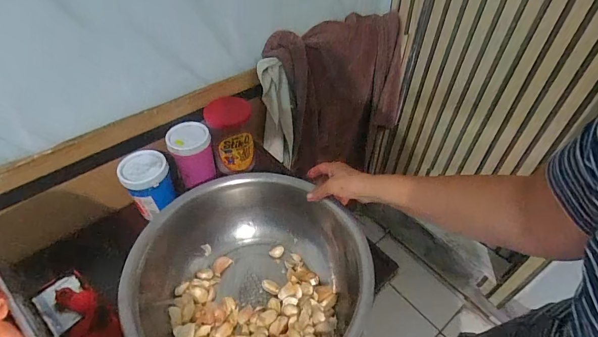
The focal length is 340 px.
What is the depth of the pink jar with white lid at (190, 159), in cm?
74.8
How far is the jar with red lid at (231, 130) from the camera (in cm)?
78.9
